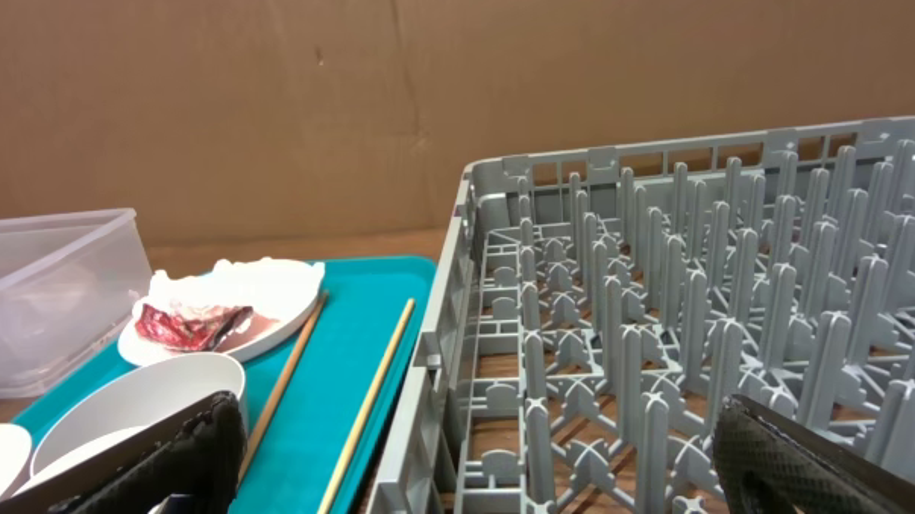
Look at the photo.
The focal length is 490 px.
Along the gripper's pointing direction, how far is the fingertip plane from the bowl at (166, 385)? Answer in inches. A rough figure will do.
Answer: 8 inches
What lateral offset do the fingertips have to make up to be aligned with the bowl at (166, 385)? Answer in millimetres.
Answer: left: 232 millimetres
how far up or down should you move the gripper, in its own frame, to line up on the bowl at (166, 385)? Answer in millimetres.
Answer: down: 179 millimetres
